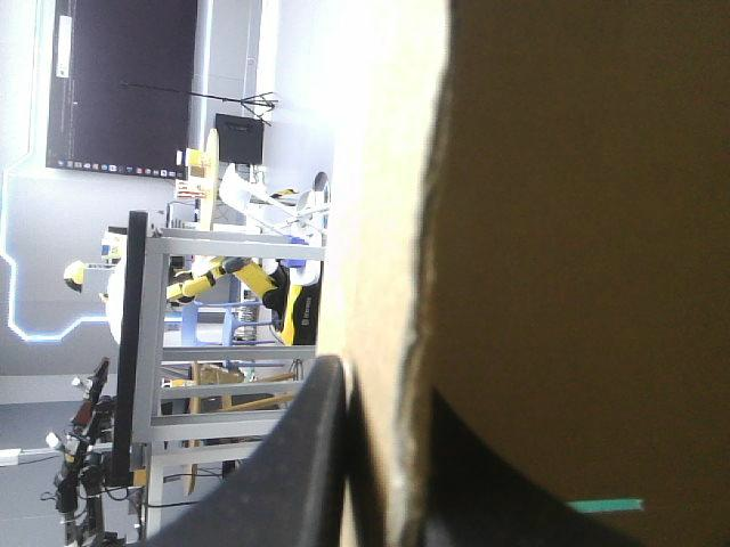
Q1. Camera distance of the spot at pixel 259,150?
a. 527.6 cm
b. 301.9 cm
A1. a

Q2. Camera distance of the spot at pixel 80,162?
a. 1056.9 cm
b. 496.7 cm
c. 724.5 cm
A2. b

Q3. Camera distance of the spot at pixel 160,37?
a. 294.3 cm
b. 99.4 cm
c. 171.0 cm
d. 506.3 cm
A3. d

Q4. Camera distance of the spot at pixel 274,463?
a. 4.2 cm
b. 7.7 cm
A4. b

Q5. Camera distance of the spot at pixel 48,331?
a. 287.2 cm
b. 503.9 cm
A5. b

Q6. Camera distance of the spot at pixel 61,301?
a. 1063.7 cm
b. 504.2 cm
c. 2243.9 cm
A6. b

